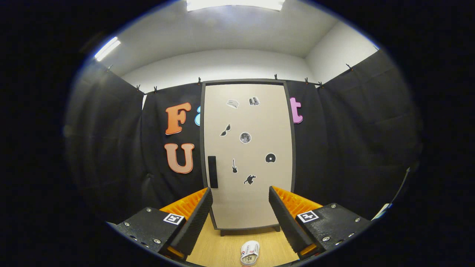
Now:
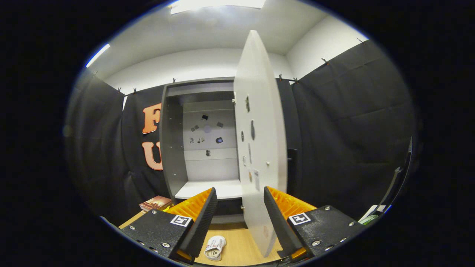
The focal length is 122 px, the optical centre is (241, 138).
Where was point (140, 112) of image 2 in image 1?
[162, 111]
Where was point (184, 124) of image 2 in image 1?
hidden
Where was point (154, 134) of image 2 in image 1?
[179, 135]
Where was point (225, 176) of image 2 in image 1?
hidden
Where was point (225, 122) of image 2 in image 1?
hidden
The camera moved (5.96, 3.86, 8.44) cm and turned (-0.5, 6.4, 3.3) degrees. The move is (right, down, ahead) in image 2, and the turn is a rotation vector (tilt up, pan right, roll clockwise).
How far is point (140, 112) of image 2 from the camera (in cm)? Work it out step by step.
Match in image 1: (162, 111)
Lens distortion: too large to triangulate
Depth by eye ~ 79.1 cm
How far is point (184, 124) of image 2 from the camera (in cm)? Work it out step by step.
Match in image 1: hidden, so can't triangulate
Depth by eye ~ 75.7 cm
